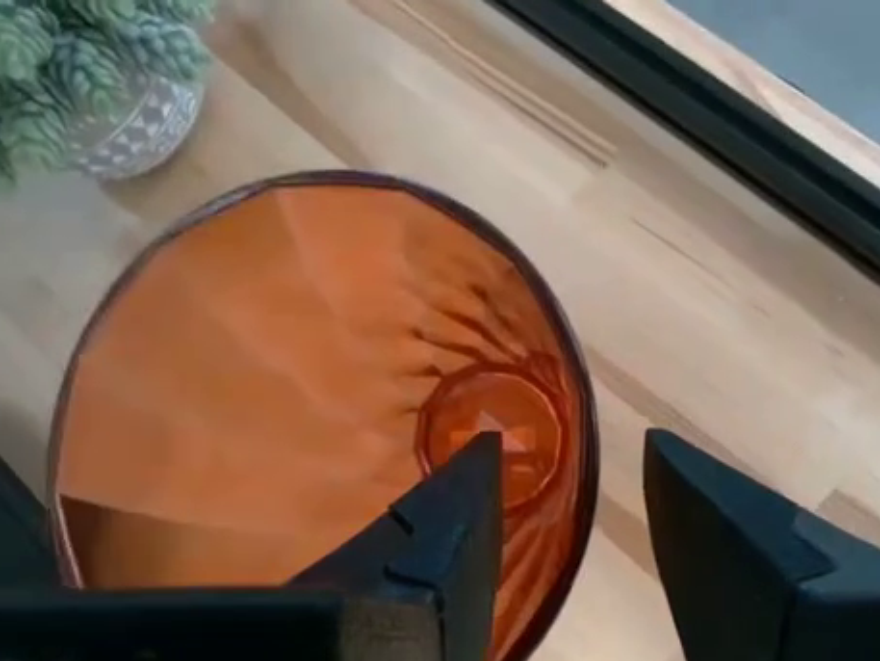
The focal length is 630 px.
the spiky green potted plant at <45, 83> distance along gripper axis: 0.122 m
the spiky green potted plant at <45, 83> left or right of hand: left
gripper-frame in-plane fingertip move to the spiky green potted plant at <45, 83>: left by 0.166 m / up by 0.065 m
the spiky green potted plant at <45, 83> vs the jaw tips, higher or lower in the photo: higher
